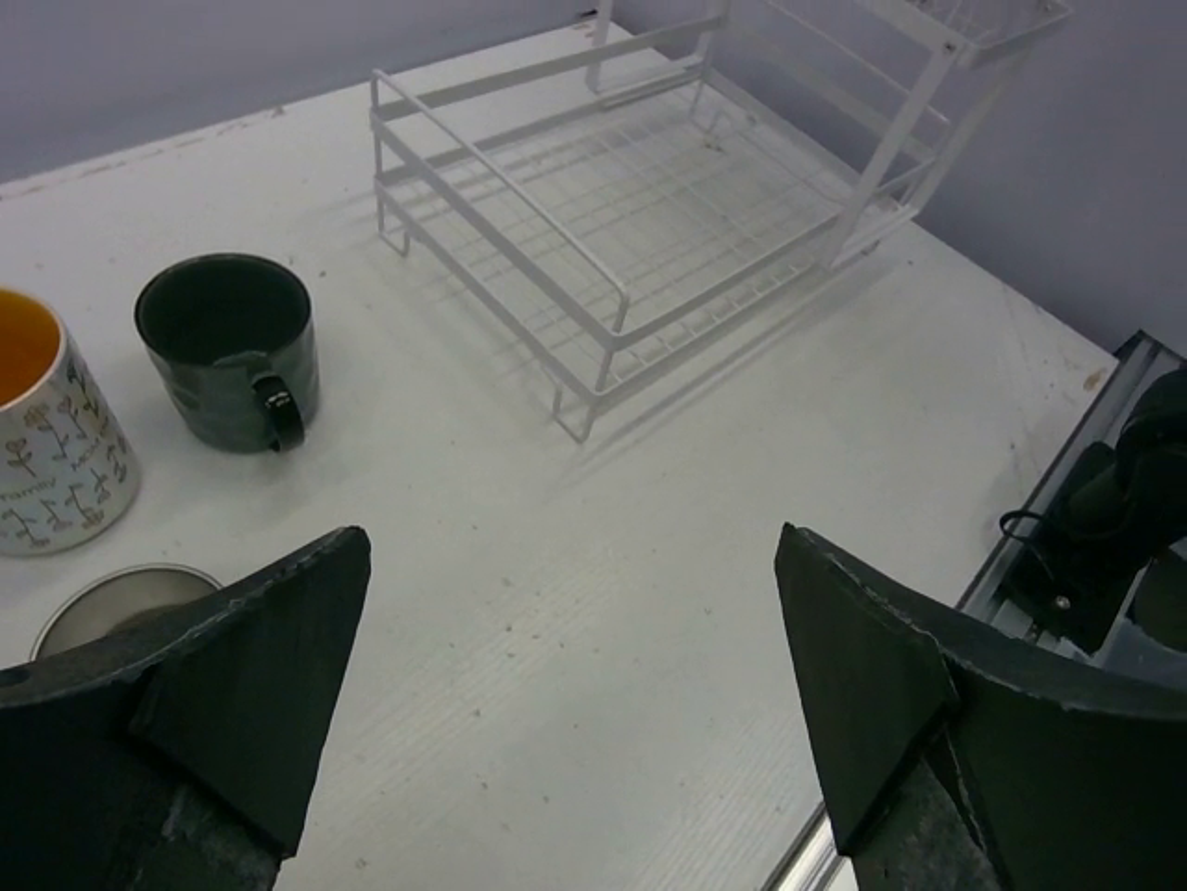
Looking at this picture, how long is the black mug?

0.117 m

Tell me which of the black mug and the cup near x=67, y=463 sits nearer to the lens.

The cup

